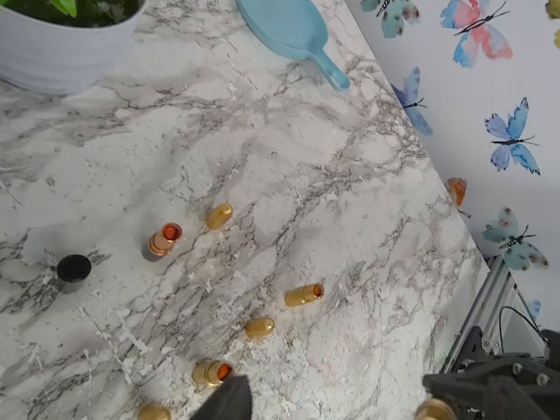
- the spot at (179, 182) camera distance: 0.405 m.
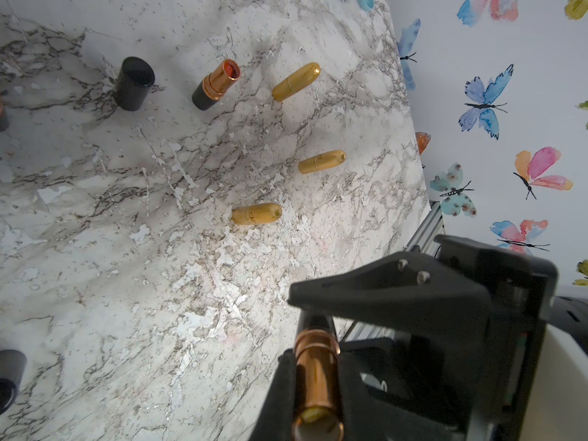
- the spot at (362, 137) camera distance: 0.452 m.
